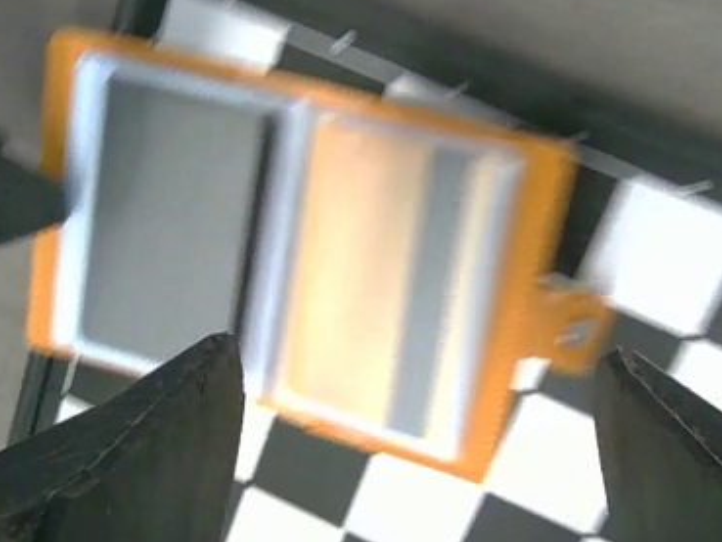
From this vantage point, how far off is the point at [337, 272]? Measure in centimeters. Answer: 24.4
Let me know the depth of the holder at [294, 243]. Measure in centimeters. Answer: 24.8
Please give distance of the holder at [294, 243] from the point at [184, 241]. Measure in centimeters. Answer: 3.5
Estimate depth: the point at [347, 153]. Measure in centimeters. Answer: 23.7
